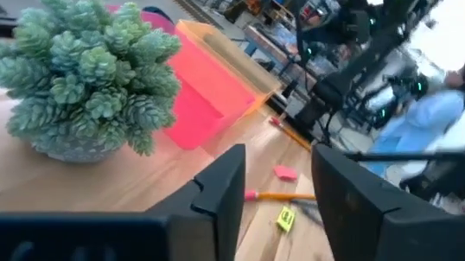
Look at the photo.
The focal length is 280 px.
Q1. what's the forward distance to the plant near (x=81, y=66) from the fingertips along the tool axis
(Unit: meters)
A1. 0.079 meters

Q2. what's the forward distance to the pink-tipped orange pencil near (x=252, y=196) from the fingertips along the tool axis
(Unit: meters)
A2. 0.225 meters

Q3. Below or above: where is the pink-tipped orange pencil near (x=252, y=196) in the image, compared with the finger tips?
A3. below

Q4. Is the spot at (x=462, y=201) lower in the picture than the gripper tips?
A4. yes

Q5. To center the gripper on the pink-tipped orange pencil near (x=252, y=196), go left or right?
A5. left

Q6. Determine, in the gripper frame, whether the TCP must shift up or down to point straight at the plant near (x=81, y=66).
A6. up

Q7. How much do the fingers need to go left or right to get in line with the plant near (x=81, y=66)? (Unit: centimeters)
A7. 12.3 centimeters left

